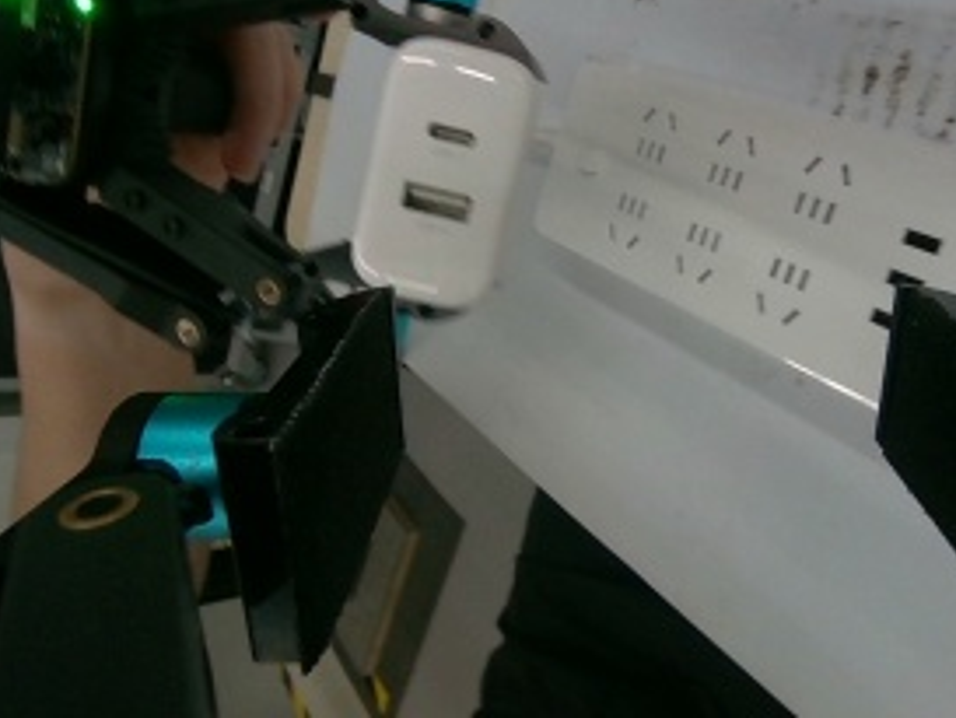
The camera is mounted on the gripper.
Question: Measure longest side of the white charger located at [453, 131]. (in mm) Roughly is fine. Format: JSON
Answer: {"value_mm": 55}

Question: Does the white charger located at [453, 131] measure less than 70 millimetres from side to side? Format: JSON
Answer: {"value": true}

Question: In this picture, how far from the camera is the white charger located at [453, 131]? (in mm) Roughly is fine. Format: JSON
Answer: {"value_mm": 158}

